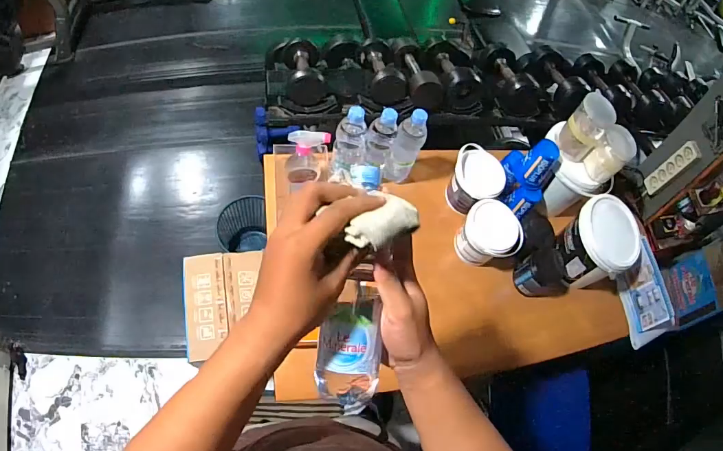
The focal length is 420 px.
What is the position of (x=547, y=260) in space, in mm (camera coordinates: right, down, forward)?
(489, 93, 1023)

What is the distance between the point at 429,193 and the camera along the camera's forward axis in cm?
107.6

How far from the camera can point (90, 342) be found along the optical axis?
1.410m

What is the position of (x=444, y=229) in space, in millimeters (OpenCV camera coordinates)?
(212, 12, 1060)

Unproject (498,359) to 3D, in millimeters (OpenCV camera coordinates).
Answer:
(336, 314, 935)

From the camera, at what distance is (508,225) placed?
3.059 feet

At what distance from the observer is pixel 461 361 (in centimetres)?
91.1

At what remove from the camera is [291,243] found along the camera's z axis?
0.337 meters

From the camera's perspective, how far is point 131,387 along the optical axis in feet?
4.517

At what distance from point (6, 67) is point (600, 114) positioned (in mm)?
3200

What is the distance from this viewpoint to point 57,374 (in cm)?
131.0

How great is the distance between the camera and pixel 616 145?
2.812ft

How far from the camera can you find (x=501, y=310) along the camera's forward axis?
0.965 metres
